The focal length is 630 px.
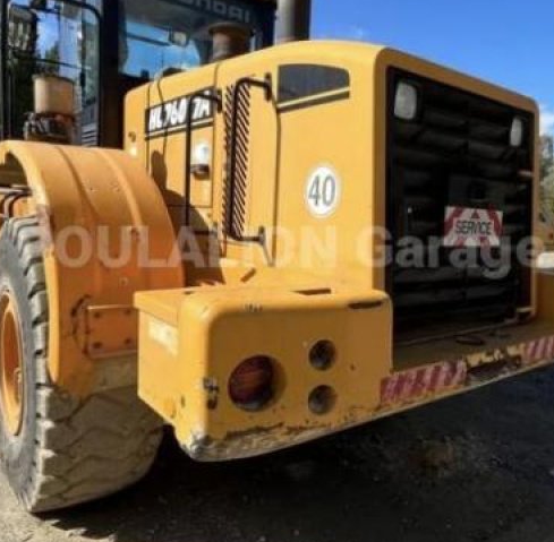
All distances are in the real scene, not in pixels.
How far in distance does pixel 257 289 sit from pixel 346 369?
0.42m

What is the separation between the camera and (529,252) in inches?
136

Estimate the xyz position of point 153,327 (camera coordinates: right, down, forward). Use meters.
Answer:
(-0.44, 0.20, 2.26)

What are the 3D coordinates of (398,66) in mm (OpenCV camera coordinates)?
(500, -847, 2563)

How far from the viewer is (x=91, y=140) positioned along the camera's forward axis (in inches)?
172

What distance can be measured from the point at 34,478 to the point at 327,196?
5.81 feet

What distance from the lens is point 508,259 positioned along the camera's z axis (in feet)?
11.1

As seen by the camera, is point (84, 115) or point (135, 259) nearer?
point (135, 259)

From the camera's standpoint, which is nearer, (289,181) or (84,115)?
(289,181)

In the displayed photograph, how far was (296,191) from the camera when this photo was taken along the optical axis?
278cm

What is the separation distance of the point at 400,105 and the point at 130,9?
8.00 ft

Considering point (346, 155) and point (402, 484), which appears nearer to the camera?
point (346, 155)

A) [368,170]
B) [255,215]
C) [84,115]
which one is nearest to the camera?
[368,170]

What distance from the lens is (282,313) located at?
205 centimetres

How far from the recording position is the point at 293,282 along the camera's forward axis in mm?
2643

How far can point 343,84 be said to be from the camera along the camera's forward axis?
101 inches

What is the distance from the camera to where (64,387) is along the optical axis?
2651 millimetres

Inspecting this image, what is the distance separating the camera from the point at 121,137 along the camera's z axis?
4.24 meters

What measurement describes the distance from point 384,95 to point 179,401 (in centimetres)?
143

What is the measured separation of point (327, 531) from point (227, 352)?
142 cm

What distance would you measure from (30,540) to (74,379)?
773 mm

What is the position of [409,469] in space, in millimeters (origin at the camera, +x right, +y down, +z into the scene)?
(754, 1124, 3611)

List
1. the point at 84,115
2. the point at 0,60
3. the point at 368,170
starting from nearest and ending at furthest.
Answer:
the point at 368,170, the point at 0,60, the point at 84,115
